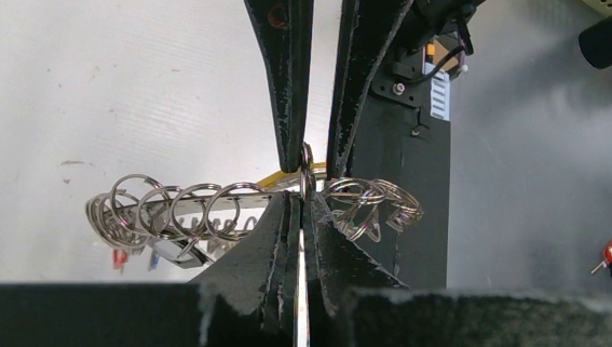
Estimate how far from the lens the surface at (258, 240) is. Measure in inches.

roughly 3.9 inches

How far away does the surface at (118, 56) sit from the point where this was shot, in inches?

roughly 17.0 inches

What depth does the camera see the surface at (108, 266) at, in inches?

roughly 15.3 inches

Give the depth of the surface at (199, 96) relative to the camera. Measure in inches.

roughly 17.9 inches

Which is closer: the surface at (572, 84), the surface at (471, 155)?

the surface at (471, 155)

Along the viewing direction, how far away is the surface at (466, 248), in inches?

roughly 21.4 inches

